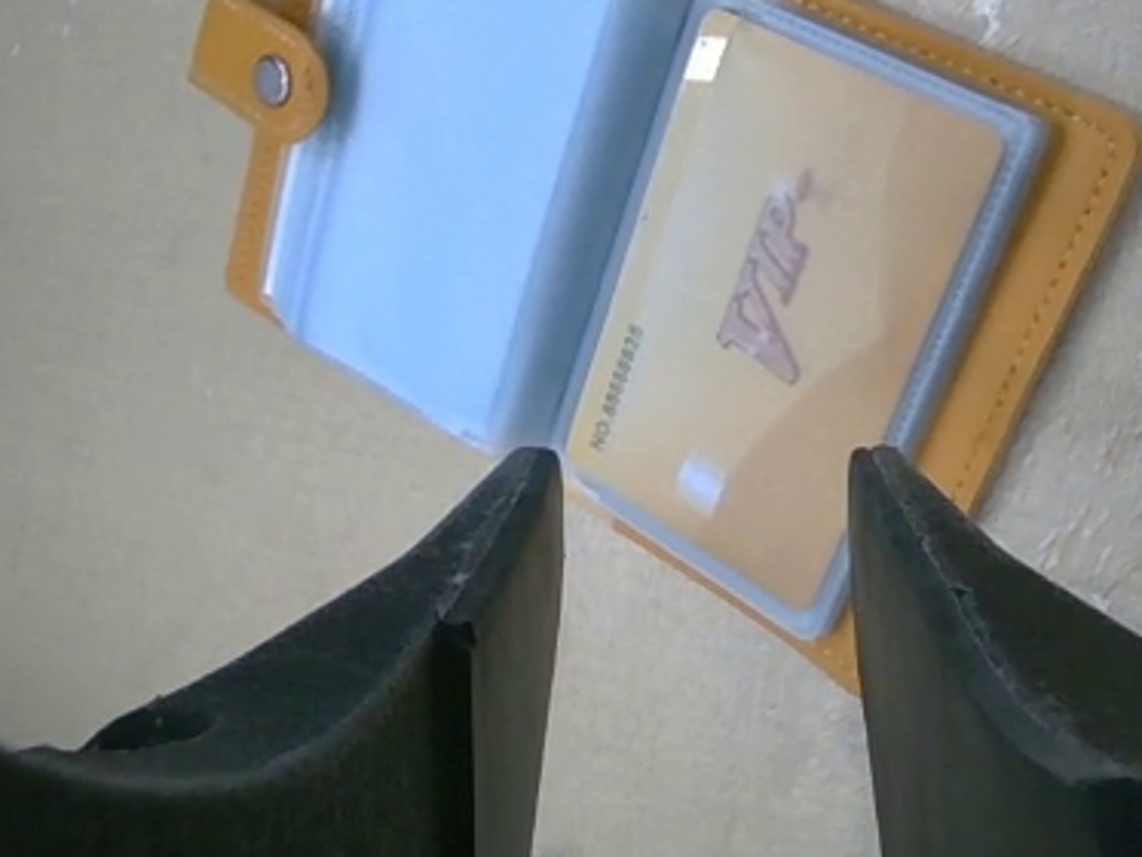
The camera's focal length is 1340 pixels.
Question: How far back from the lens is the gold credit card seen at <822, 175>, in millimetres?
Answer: 206 mm.

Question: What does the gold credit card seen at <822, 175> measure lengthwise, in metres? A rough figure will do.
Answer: 0.08 m.

